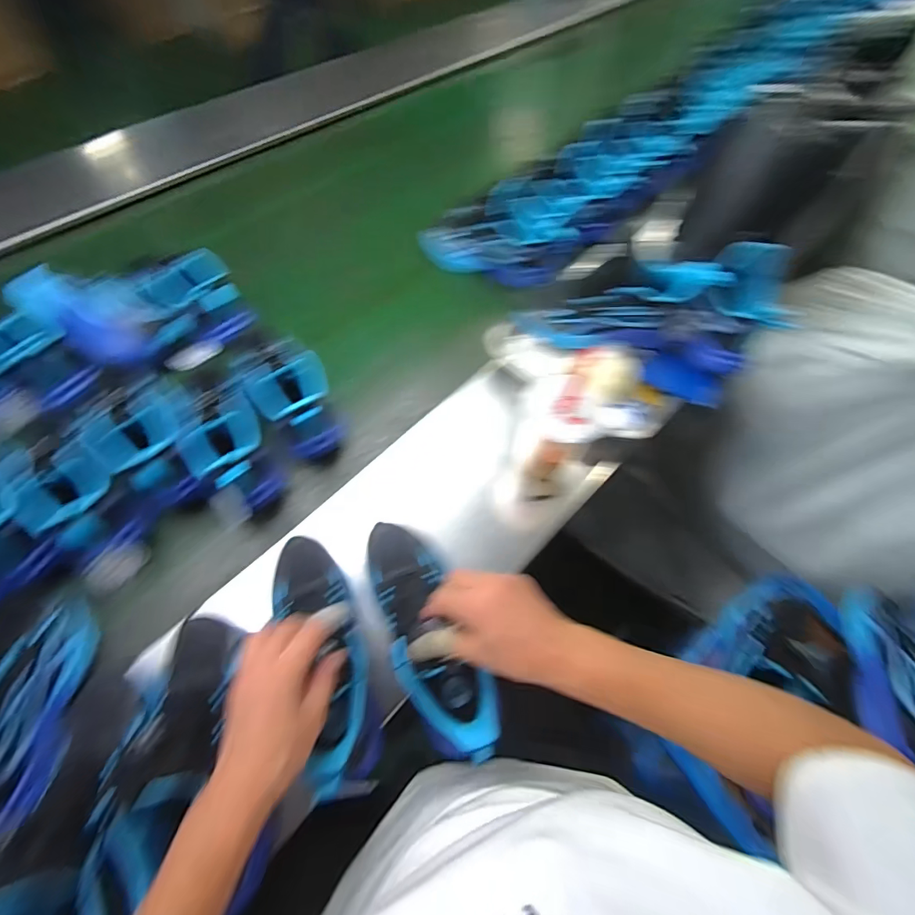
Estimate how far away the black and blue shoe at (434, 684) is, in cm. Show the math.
Opposite edges: (379, 523), (481, 761)
Real size parallel to the image plane ~ 25.9 cm
Size in the image = sqrt((481 - 379)**2 + (761 - 523)**2) = 259 px
Focal length ~ 440 px
Distance = focal length * real size / size in the image = 440 * 25.9 / 259 = 44.0 cm
